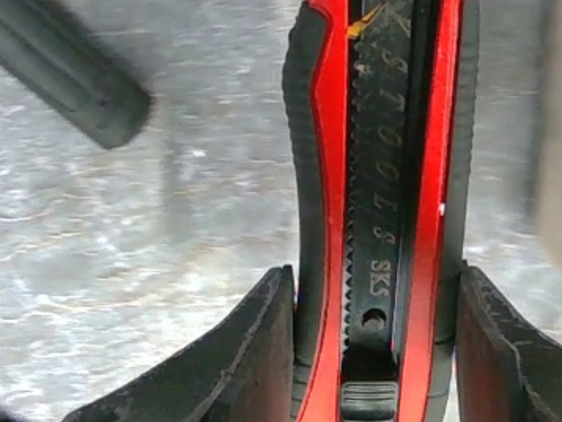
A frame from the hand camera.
the spot at x=537, y=88 depth (centimetres): 22
the spot at x=491, y=129 depth (centimetres): 22
the spot at x=254, y=51 depth (centimetres): 19
